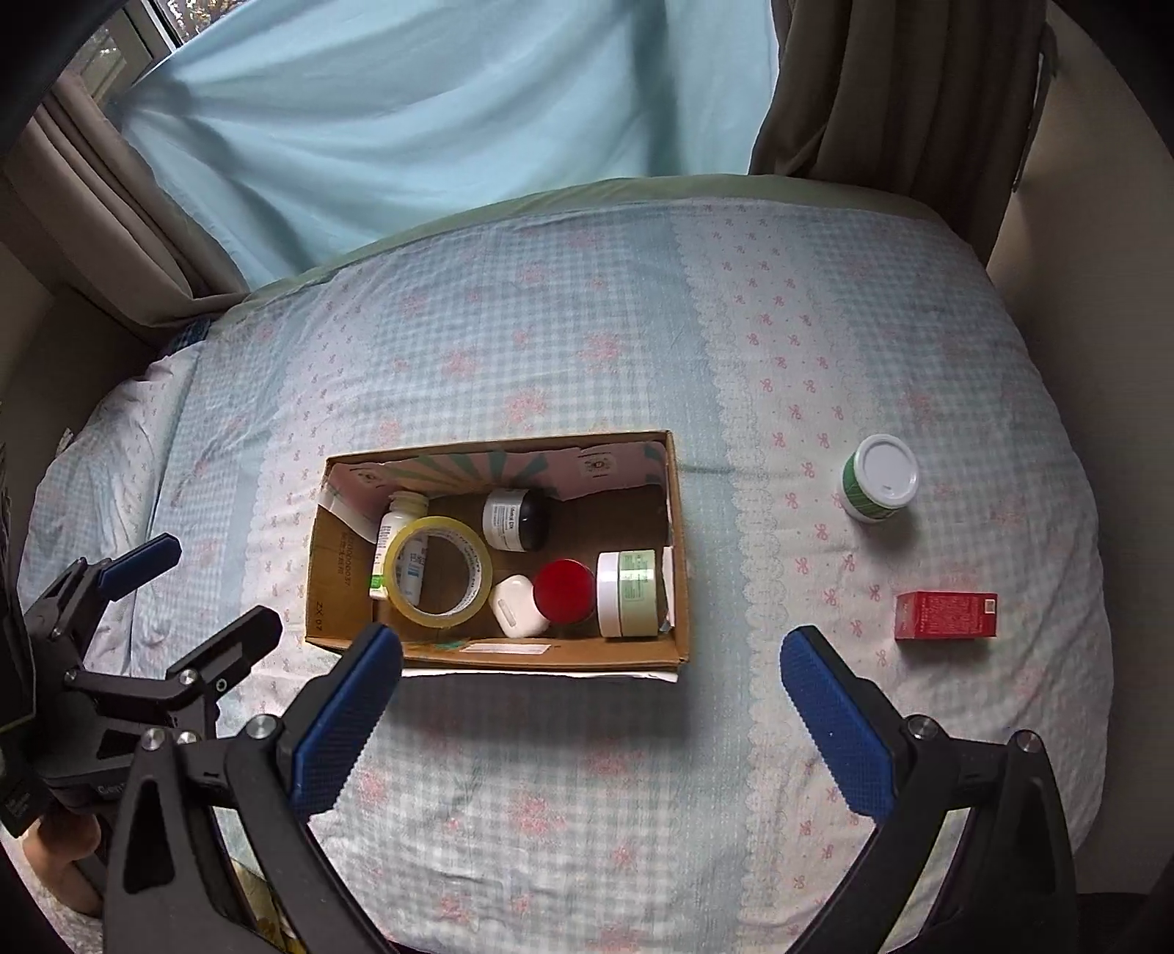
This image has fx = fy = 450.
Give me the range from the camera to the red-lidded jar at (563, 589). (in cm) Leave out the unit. 35.4
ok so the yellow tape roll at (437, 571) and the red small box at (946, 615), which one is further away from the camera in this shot yellow tape roll
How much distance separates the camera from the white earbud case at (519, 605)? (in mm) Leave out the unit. 378
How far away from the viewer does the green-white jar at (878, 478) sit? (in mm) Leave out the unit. 324
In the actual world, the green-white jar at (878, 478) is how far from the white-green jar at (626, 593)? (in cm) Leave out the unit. 23.4
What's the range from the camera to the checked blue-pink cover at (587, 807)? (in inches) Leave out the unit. 12.7
